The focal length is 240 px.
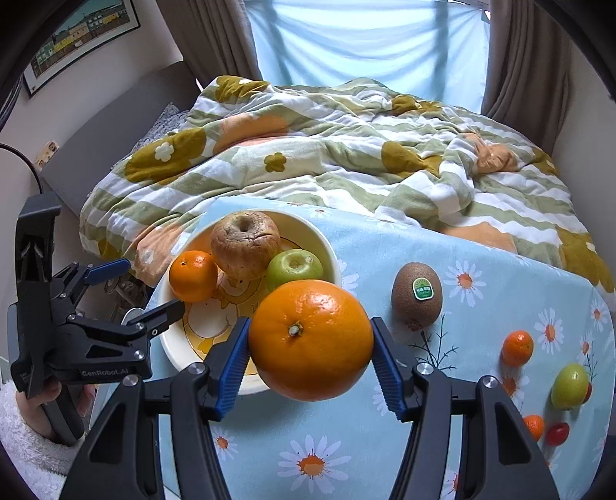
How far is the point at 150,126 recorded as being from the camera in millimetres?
890

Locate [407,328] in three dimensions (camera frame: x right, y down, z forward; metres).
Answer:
(0.094, 0.062, 0.205)

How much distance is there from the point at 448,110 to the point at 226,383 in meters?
1.096

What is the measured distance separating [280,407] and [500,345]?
228 mm

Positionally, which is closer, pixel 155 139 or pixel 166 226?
pixel 166 226

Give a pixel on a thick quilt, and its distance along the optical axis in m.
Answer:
(308, 154), 0.602 m

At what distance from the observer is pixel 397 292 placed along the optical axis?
19.8cm

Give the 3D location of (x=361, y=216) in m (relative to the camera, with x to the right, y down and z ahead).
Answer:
(0.067, -0.059, 0.292)

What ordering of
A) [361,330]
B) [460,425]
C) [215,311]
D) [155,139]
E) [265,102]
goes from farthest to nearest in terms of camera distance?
[155,139], [265,102], [215,311], [460,425], [361,330]

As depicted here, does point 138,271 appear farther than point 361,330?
Yes

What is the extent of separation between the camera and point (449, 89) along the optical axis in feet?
2.797

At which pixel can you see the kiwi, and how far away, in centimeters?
(416, 300), 18.3 centimeters

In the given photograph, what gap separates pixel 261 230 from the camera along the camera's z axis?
8.35 inches

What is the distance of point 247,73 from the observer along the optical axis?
1001 millimetres

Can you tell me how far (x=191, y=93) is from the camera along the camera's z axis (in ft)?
3.432

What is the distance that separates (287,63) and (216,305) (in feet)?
4.815

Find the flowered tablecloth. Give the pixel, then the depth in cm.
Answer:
(481, 269), 21.8 cm

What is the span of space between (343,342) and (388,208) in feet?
1.265

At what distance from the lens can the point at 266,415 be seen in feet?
0.598

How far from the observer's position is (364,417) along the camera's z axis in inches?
6.69
